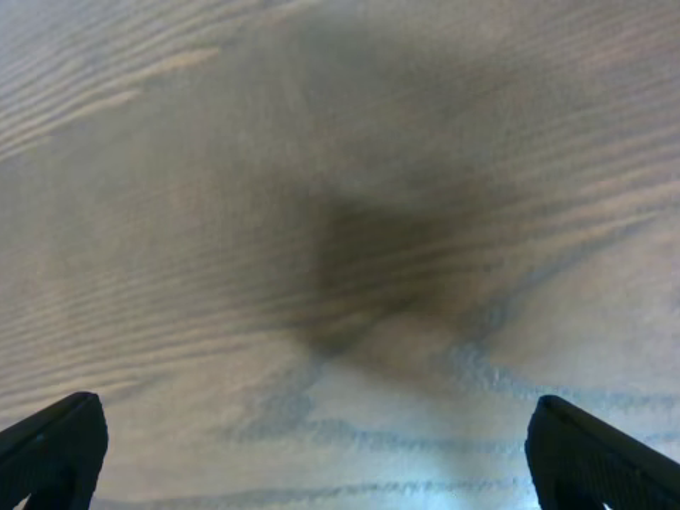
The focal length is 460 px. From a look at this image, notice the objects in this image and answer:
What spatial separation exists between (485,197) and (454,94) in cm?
5.6

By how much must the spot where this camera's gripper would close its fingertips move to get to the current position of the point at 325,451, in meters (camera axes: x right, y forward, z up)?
(-0.001, 0.125, -0.060)

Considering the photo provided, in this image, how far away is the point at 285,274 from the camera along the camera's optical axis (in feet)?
0.790

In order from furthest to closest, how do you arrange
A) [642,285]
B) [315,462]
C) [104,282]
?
1. [104,282]
2. [315,462]
3. [642,285]

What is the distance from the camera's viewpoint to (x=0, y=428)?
271 mm

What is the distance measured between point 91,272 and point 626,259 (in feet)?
0.934

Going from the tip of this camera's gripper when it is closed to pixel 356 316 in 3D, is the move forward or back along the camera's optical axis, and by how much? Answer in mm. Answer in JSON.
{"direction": "forward", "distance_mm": 133}

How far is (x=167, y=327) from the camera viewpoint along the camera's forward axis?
25.3 cm

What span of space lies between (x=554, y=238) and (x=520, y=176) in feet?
0.107

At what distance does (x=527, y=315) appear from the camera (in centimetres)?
20.9

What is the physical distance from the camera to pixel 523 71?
0.227m

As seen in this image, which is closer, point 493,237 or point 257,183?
point 493,237

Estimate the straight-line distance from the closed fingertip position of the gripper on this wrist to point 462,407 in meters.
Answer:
0.134

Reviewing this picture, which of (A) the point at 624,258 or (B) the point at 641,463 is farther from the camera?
(A) the point at 624,258

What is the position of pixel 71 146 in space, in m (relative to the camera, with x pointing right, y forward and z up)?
(-0.180, 0.296, 0.073)

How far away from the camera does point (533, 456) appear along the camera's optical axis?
96mm

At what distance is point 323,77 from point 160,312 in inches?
6.34

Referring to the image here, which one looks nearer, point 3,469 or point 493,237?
point 3,469

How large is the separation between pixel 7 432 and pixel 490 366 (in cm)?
18.5

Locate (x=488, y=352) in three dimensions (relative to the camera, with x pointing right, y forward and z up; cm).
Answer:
(6.6, 21.0, -4.3)

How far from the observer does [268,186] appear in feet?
0.828

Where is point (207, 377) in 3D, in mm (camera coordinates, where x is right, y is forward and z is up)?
(-71, 242, -66)

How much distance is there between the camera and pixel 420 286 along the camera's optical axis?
222 millimetres

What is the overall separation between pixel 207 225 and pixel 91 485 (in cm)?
18.3

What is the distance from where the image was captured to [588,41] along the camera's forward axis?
0.727 feet

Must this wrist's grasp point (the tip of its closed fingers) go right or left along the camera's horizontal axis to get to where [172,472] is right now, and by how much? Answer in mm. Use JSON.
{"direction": "left", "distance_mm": 83}

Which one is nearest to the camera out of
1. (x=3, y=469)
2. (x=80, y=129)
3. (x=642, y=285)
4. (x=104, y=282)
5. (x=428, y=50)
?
(x=3, y=469)
